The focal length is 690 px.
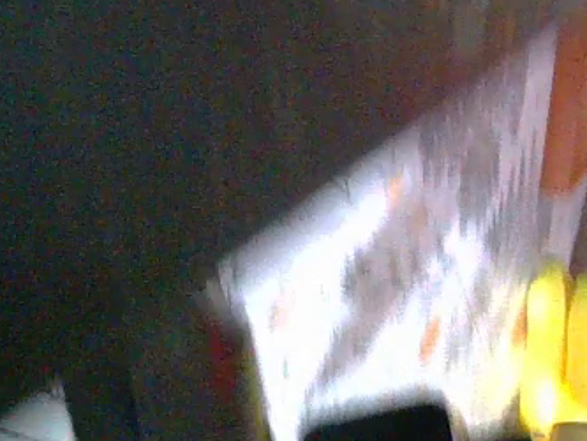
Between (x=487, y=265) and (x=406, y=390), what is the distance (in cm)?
9.8

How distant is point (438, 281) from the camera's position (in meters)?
0.294

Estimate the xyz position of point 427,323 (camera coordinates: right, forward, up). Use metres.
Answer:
(0.058, 0.294, -0.044)

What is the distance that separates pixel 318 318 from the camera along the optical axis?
209mm

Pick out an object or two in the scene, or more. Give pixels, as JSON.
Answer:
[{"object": "box", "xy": [94, 48]}]

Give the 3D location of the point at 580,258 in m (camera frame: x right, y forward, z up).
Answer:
(0.266, 0.616, -0.035)

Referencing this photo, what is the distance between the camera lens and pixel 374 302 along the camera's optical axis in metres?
0.242

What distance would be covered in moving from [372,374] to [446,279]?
7.0cm

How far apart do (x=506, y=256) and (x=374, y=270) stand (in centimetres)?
17.5

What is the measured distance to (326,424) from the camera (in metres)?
0.182

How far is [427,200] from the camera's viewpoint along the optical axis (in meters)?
0.265

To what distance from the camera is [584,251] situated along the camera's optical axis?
616 millimetres

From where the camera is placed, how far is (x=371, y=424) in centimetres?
17.8

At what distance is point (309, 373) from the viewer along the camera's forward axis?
212 millimetres
